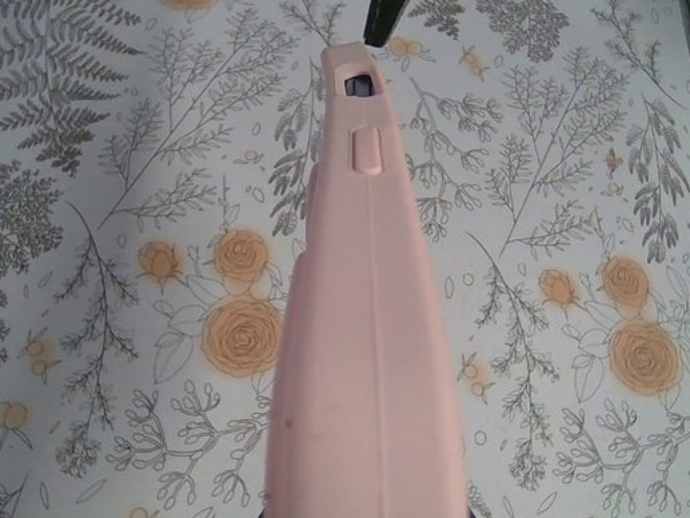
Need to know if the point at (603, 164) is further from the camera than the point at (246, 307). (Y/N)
Y
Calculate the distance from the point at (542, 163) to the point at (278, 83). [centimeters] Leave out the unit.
15.6
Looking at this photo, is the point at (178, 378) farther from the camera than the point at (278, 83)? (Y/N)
N
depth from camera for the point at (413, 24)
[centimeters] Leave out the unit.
35.2
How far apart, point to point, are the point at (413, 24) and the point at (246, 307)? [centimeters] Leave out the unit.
20.1
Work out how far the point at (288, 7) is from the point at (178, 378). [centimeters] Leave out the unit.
22.4
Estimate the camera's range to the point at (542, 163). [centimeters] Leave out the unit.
32.8
